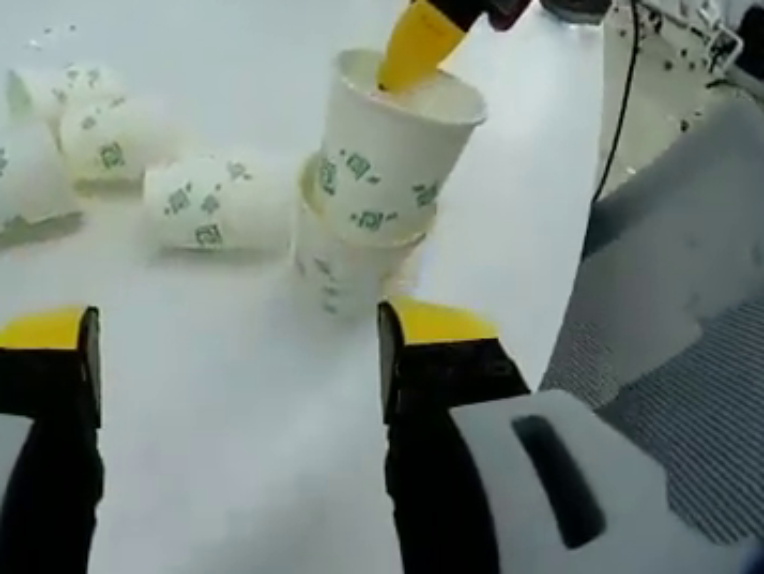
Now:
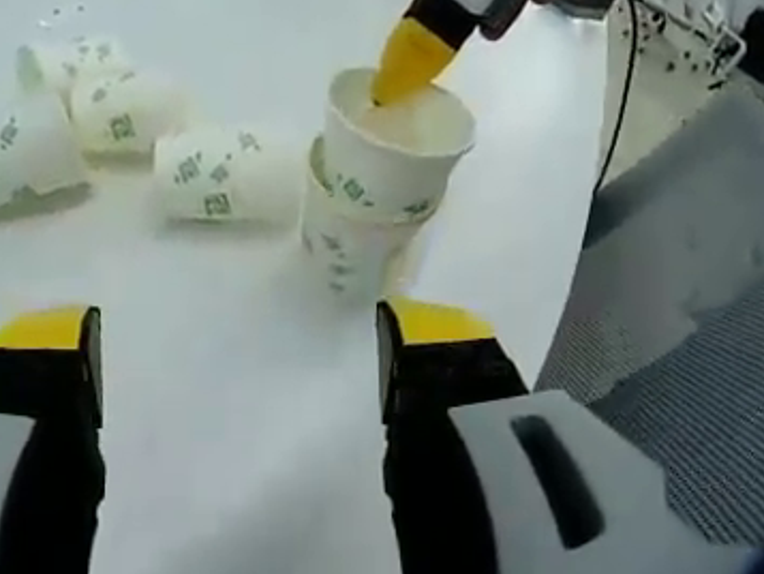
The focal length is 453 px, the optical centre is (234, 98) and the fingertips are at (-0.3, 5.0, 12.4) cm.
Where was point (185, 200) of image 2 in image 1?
[176, 230]
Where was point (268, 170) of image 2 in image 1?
[259, 198]
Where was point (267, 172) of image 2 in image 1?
[258, 201]
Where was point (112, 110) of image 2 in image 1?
[102, 138]
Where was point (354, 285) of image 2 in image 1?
[348, 306]
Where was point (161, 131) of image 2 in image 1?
[151, 162]
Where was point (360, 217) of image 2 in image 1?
[355, 239]
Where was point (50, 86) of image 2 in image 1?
[39, 114]
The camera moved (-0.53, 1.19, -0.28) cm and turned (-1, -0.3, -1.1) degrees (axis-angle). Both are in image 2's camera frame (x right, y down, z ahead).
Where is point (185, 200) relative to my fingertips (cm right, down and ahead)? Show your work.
Match in image 1: (176, 230)
Lens distortion: too large to triangulate
Depth by eye ≈ 26.1 cm
Right of the camera = (x - centre x) × depth / focal length = (185 - 234) × 26.1 / 453 = -2.8 cm
Down from the camera = (y - centre y) × depth / focal length = (200 - 98) × 26.1 / 453 = 5.9 cm
From the fingertips = (right, down, depth) - fingertips = (-2.8, 5.9, 26.1) - (-0.3, 5.0, 12.4) = (-2.5, 0.9, 13.7) cm
Between the fingers? no
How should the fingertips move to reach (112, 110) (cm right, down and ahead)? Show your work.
Match in image 1: (102, 138)
Lens distortion: too large to triangulate
Depth by eye ≈ 30.4 cm
Right of the camera ≈ -8.4 cm
Down from the camera ≈ 0.8 cm
From the fingertips = (right, down, depth) - fingertips = (-8.4, 0.8, 30.4) - (-0.3, 5.0, 12.4) = (-8.1, -4.2, 18.0) cm
Between the fingers? no
